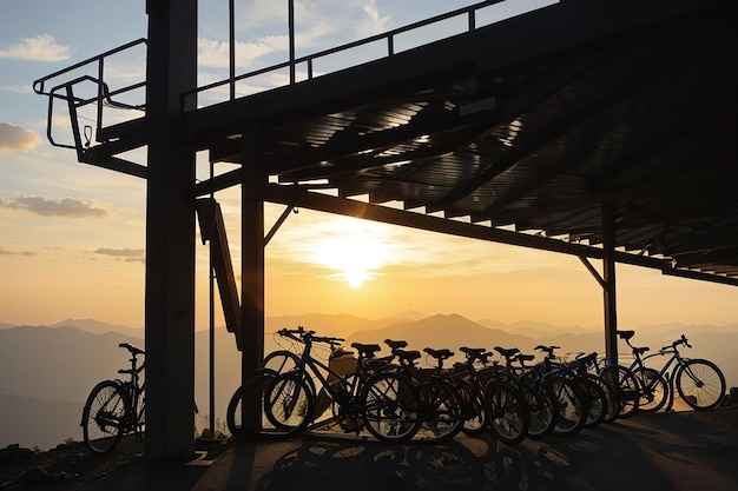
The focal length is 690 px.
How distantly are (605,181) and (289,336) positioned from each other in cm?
575

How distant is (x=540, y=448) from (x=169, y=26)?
222 inches

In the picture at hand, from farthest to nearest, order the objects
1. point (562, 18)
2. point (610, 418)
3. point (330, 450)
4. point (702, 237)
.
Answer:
point (702, 237) → point (610, 418) → point (330, 450) → point (562, 18)

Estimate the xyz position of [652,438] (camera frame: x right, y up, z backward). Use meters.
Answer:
(3.04, -2.07, -7.45)

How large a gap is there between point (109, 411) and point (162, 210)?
2449mm

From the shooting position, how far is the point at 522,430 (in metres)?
6.85

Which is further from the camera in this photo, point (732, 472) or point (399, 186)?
point (399, 186)

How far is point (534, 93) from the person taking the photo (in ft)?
19.1

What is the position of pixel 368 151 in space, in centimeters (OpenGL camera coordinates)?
(-1, 98, -721)

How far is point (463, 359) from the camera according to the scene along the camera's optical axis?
8.30 m

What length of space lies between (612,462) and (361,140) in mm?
3834

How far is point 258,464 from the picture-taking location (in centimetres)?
600

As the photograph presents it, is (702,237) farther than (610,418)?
Yes

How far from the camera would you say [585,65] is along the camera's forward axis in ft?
17.8

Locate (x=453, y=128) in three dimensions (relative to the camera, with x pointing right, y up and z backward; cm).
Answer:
(77, 107, -638)

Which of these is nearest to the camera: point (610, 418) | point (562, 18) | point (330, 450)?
point (562, 18)

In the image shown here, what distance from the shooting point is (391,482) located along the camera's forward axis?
552cm

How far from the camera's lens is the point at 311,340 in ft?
23.1

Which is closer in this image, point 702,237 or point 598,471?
point 598,471

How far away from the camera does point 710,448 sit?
6984 millimetres

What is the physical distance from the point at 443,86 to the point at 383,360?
114 inches

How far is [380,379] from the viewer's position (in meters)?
6.91

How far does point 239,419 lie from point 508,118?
390 cm
